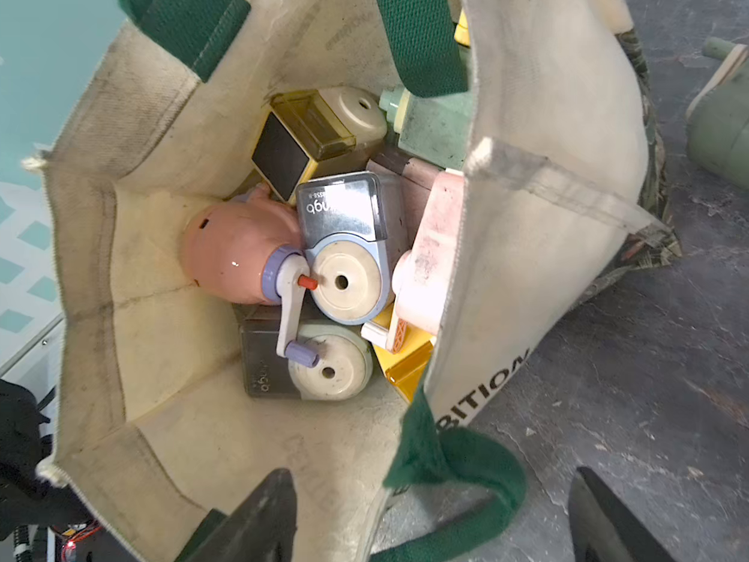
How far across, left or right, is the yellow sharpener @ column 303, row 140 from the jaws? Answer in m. left by 0.086
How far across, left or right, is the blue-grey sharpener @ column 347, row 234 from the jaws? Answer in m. left by 0.054
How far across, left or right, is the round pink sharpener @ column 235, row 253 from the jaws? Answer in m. left by 0.124
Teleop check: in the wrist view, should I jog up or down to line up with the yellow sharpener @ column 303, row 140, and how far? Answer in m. up by 0.044
